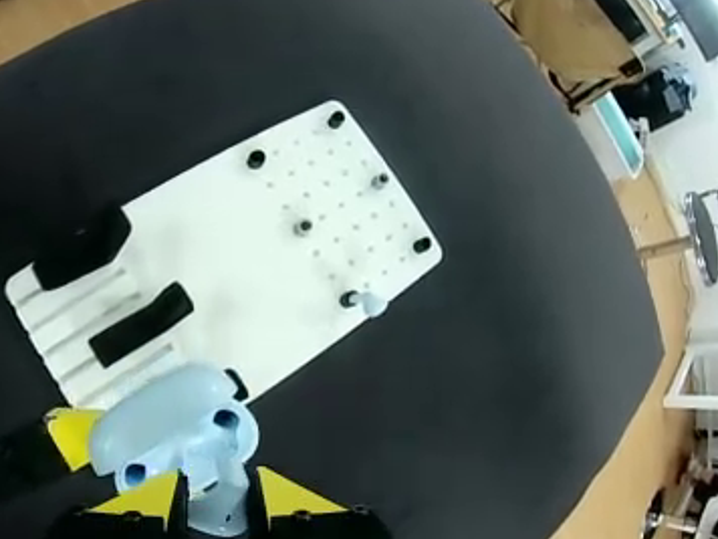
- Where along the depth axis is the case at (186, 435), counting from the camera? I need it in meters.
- Approx. 0.106 m
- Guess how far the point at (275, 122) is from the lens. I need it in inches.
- Approx. 12.9 in
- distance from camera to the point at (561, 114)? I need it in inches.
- Approx. 20.3 in
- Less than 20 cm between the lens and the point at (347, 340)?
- No
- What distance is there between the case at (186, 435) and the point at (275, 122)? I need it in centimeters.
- Approx. 27.7 cm
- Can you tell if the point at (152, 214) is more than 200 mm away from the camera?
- Yes
